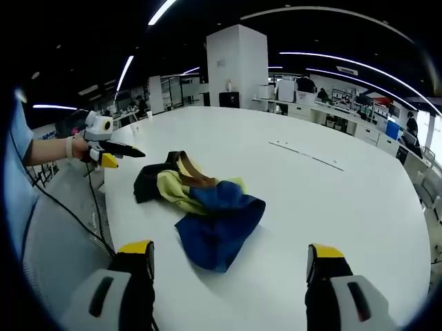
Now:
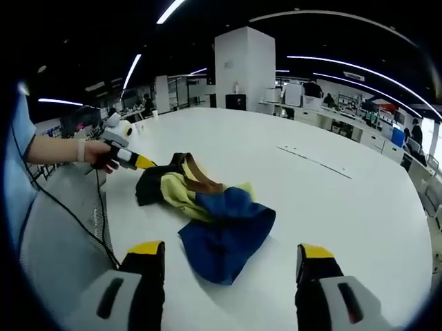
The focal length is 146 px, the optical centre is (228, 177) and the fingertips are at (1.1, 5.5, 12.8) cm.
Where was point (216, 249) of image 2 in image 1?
[210, 240]
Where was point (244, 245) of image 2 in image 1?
[236, 235]
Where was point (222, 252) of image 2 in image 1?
[215, 242]
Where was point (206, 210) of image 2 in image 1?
[200, 203]
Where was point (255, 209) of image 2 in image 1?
[245, 200]
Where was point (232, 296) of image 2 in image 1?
[226, 283]
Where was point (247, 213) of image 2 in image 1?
[238, 204]
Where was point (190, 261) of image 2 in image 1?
[187, 252]
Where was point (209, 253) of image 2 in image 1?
[204, 243]
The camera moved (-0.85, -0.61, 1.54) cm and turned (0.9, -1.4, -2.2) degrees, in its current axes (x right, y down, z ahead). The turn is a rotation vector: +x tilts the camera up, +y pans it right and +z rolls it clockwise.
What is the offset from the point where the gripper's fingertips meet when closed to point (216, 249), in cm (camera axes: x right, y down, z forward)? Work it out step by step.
Same point in image 1: (210, 240)
Lens distortion: small
Corrected for the turn = (210, 240) rotated by (-0.9, 1.4, 2.2) degrees = (211, 242)
Shift in y = 242 − 249 = -7 px, too small to triangulate
Estimated depth ≈ 17.6 cm
Right of the camera ≈ -1.6 cm
Down from the camera ≈ 9.6 cm
Offset = (right, down, depth) − fingertips = (-1.6, 9.6, 17.6) − (1.1, 5.5, 12.8) = (-2.7, 4.1, 4.8) cm
Between the fingers? no
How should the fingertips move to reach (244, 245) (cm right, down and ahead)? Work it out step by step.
Same point in image 1: (236, 235)
Lens distortion: small
Corrected for the turn = (236, 235) rotated by (-0.9, 1.4, 2.2) degrees = (237, 238)
Shift in x = 237 − 244 = -7 px, too small to triangulate
Estimated depth ≈ 16.4 cm
Right of the camera ≈ 2.0 cm
Down from the camera ≈ 8.4 cm
Offset = (right, down, depth) − fingertips = (2.0, 8.4, 16.4) − (1.1, 5.5, 12.8) = (0.9, 2.9, 3.6) cm
Between the fingers? no
